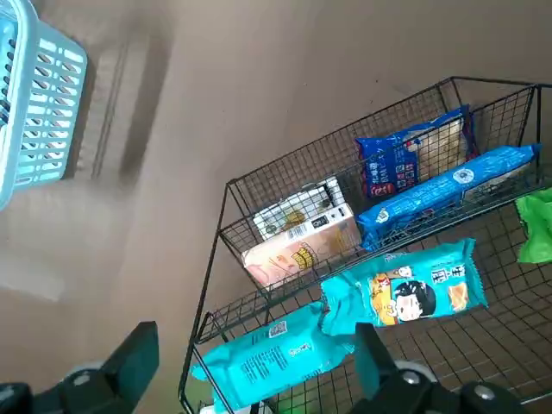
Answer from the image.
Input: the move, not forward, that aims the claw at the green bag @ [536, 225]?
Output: Shift 19.3 centimeters right and 3.3 centimeters up.
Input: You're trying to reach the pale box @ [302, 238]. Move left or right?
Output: right
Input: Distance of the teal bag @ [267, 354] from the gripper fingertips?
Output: Roughly 11.6 centimeters.
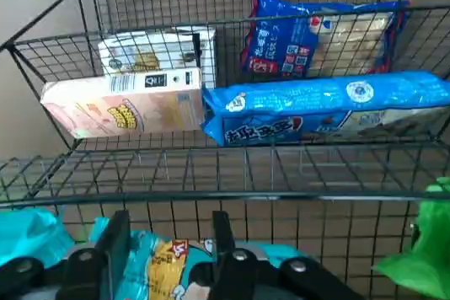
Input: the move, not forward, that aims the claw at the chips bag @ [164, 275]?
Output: Shift 0.3 centimeters left and 2.1 centimeters down.
